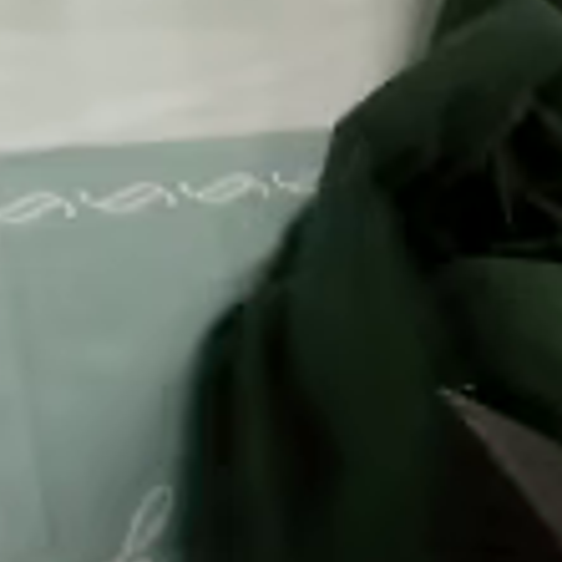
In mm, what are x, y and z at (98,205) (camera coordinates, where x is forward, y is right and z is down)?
(375, -57, -24)

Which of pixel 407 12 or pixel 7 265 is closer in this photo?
pixel 7 265

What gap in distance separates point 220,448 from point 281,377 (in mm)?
29

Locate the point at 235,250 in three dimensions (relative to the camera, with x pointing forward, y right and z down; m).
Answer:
(0.394, -0.015, -0.010)

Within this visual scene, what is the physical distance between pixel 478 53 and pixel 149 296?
136mm

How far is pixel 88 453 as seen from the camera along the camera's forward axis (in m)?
0.357

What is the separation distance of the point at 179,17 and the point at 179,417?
0.436ft

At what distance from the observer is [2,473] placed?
0.344 meters

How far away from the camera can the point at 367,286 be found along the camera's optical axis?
0.384 m

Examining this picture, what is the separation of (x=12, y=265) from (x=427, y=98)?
148 mm

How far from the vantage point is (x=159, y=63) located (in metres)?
0.395

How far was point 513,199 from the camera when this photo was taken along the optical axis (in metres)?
0.433

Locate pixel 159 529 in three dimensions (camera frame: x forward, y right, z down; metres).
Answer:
(0.363, -0.036, 0.074)

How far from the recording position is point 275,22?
419 mm

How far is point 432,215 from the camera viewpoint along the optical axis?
42.0 cm

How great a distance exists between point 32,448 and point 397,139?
0.516ft

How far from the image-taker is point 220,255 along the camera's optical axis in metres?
0.391

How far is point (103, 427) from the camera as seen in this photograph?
361 mm
